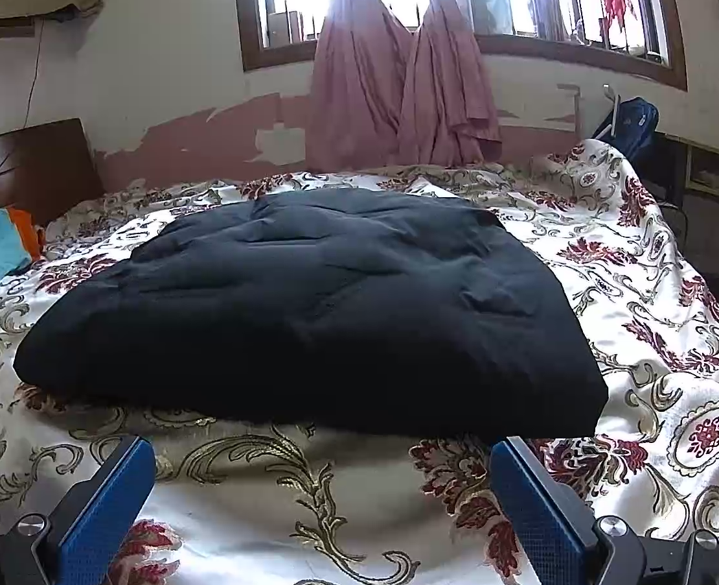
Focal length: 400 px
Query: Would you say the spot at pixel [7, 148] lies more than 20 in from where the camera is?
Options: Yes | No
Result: Yes
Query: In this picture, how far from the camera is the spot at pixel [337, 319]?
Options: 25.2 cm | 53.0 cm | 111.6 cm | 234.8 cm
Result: 25.2 cm
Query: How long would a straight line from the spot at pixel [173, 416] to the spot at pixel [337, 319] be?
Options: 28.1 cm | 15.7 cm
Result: 15.7 cm
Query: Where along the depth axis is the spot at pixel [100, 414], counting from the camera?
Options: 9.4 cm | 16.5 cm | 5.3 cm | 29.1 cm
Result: 29.1 cm
